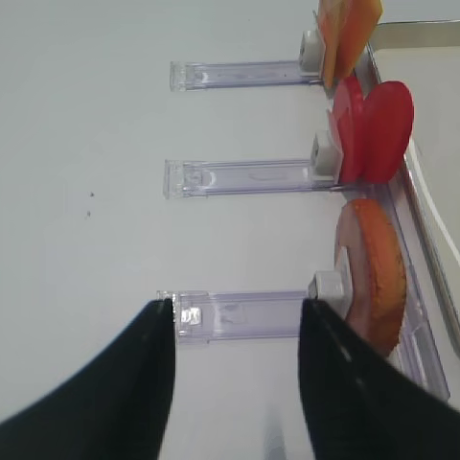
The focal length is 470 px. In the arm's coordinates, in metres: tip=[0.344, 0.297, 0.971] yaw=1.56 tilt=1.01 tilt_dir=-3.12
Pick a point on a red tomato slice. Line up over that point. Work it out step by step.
Red tomato slice: at (389, 105)
Where the gripper would land: (253, 453)
Gap right in the picture ~ 0.105 m
Gap up in the picture ~ 0.204 m
Picture right, in the arm's axes = (cos(yaw), sin(yaw)) = (cos(1.56), sin(1.56)) = (0.011, 1.000)
Picture up, in the arm's axes = (-sin(yaw), cos(yaw)) = (-1.000, 0.011)
Move = gap right * picture right + gap up * picture up = 0.105 * (0.011, 1.000) + 0.204 * (-1.000, 0.011) = (-0.203, 0.107) m
New position = tip + move = (0.344, 0.297) + (-0.203, 0.107) = (0.141, 0.404) m
Length of the move = sqrt((-0.203)**2 + 0.107**2) = 0.229 m
Lined up already (within 0.02 m)? 0.229 >= 0.02, so no
